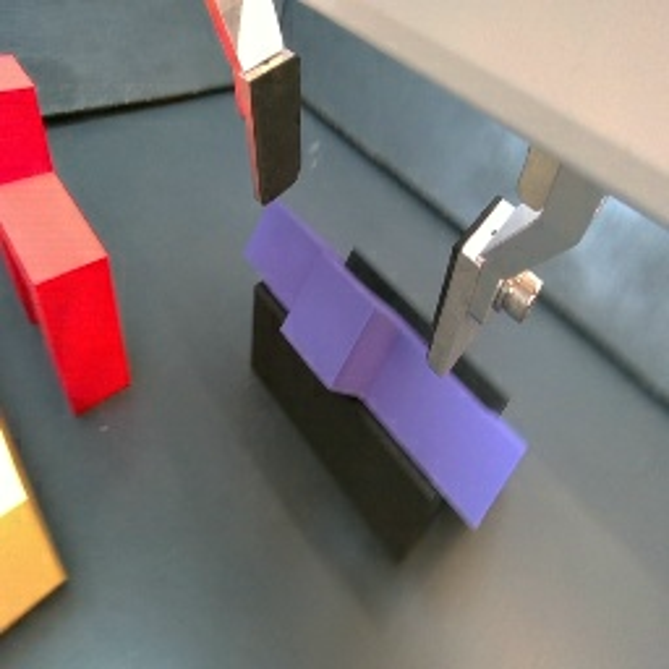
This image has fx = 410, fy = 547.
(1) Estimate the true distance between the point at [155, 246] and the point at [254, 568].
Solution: 194 mm.
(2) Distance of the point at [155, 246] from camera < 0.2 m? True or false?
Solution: False.
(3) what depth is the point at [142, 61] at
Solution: 403 mm.
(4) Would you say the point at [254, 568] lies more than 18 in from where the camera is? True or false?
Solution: False.
